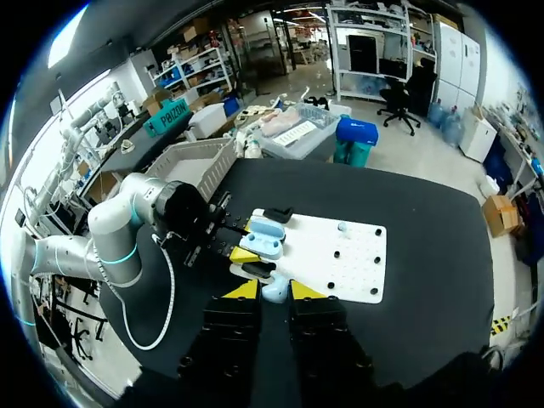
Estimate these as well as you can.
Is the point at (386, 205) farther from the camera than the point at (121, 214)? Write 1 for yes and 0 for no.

1

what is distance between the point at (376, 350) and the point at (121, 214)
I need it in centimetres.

Around 52.1 centimeters, point to point.

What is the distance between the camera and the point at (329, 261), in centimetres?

31.4 centimeters, roughly.

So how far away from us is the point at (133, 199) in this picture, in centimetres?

Close to 27.6 centimeters.

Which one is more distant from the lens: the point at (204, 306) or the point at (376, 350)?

Looks like the point at (204, 306).

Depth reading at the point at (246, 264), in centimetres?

31.3 centimeters from the camera.

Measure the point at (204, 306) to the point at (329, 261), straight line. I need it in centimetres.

Around 26.8 centimeters.

